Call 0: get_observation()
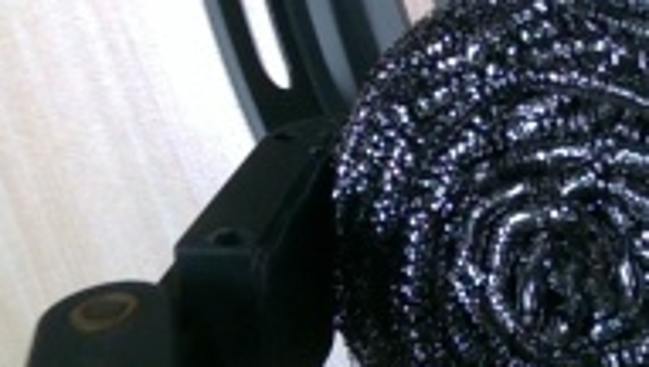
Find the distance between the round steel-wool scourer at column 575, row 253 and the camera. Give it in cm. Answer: 7.4 cm
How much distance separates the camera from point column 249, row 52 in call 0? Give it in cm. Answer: 18.1 cm
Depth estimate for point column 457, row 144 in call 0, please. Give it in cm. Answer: 7.7 cm
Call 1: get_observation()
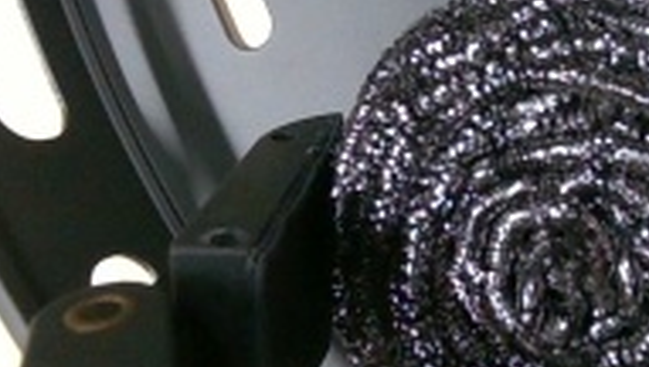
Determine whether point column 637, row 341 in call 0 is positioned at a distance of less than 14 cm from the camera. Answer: yes
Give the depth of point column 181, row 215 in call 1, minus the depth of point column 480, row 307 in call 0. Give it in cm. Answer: 6.1 cm
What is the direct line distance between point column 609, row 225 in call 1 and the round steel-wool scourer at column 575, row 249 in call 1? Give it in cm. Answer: 0.4 cm
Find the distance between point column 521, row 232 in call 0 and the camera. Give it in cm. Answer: 7.5 cm
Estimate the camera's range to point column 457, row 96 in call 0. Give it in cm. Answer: 7.7 cm
